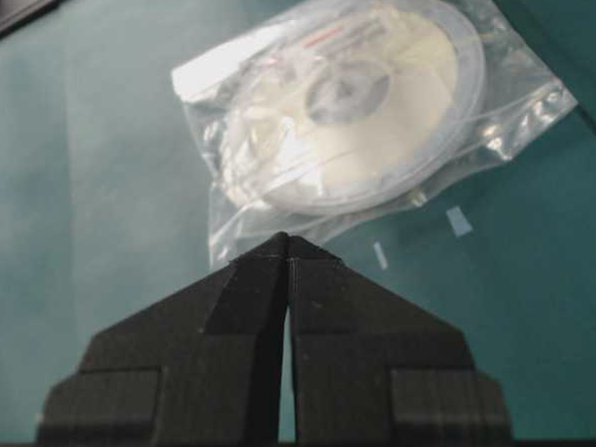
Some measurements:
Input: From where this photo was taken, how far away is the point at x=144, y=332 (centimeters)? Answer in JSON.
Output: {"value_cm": 9.0}
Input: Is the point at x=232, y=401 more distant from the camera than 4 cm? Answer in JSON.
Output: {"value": true}
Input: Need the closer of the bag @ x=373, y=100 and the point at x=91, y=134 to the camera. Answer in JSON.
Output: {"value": "bag @ x=373, y=100"}
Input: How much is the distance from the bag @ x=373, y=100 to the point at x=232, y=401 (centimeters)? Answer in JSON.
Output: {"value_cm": 36.0}
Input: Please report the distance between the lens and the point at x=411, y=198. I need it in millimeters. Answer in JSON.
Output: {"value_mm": 378}
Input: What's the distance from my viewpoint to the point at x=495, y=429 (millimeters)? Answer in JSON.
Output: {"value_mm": 78}
